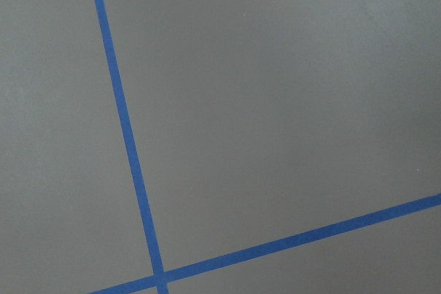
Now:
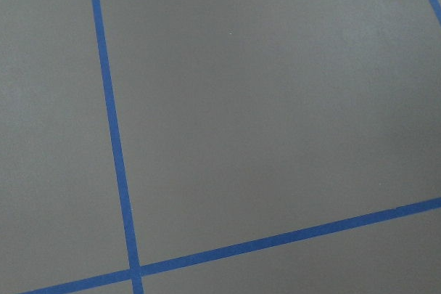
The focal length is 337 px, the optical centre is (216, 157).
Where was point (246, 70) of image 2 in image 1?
[265, 54]
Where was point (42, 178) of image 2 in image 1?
[53, 183]
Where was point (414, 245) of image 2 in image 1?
out of view
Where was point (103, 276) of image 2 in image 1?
[126, 285]
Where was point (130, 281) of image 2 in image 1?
[155, 288]
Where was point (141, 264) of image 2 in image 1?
[165, 270]
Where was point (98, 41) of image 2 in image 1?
[102, 32]
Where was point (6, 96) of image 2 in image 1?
[8, 97]
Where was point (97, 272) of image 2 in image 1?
[119, 280]
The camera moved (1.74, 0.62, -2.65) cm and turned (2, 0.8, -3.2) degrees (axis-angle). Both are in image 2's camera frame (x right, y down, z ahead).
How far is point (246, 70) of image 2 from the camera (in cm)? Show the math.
In image 1: (265, 54)
Lens distortion: small
Without the rotation = (265, 54) rotated by (-2, -0.8, 3.2) degrees = (265, 70)
Disparity in x = 265 - 246 = 19 px
Pixels from centre = 265 - 216 = 49 px
Depth = (focal length · move right - pixels from centre · move ahead) / disparity = (337 · 1.74 - 49 · (-2.65)) / 19 = (586.38 - (-129.85)) / 19 = 716.23 / 19 = 37.7 cm
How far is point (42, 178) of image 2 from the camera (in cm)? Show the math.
In image 1: (53, 183)
Lens distortion: small
Without the rotation = (53, 183) rotated by (-2, -0.8, 3.2) degrees = (45, 186)
Disparity in y = 186 - 178 = 8 px, too small to triangulate
Estimated depth ≈ 36.4 cm
